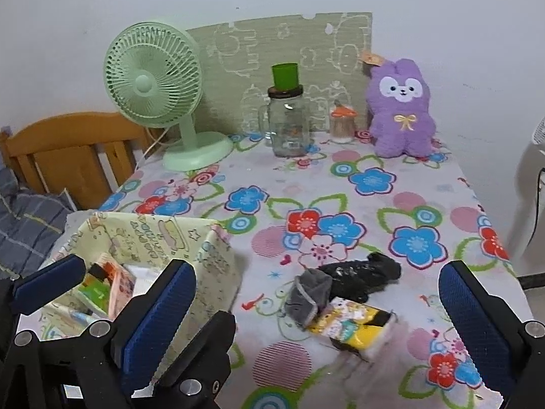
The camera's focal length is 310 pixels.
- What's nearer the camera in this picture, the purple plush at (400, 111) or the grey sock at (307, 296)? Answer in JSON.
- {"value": "grey sock"}
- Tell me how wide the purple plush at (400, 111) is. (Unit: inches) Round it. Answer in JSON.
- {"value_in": 5}
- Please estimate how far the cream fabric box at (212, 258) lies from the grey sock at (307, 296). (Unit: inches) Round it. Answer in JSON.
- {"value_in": 4}
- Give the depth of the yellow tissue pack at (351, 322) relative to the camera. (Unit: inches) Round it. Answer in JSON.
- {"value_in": 10}
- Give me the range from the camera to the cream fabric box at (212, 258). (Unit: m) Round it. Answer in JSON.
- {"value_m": 0.29}
